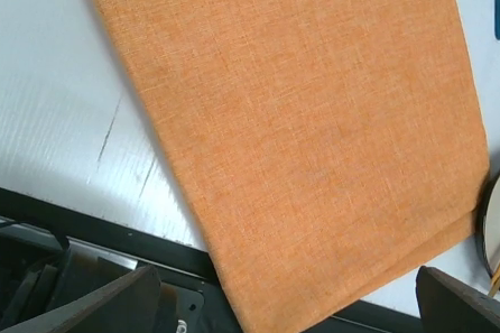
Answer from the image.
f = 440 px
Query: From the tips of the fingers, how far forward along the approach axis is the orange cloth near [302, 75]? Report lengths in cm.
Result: approx. 29.4cm
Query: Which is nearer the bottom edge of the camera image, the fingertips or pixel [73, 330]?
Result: pixel [73, 330]
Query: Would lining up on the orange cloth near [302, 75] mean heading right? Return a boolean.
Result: true
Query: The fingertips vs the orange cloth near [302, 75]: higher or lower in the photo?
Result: lower
